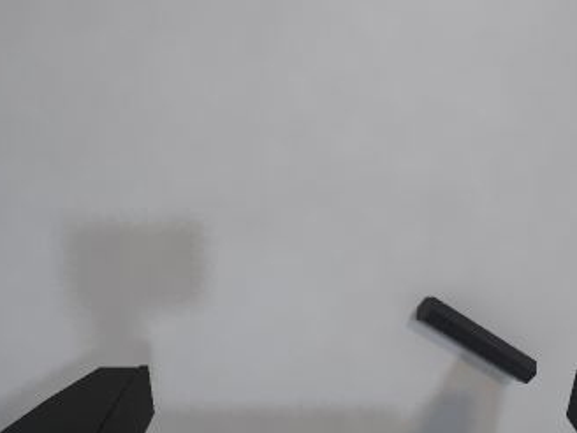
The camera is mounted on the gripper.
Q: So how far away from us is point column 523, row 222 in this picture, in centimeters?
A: I'd say 15.2 centimeters.
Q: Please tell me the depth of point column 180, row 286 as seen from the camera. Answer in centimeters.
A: Maybe 16.4 centimeters.
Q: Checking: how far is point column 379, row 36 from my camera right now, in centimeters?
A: 13.9 centimeters.
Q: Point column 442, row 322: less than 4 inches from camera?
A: No.
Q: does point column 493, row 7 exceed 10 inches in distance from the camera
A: No.
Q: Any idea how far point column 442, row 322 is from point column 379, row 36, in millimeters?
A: The distance is about 86 millimeters.
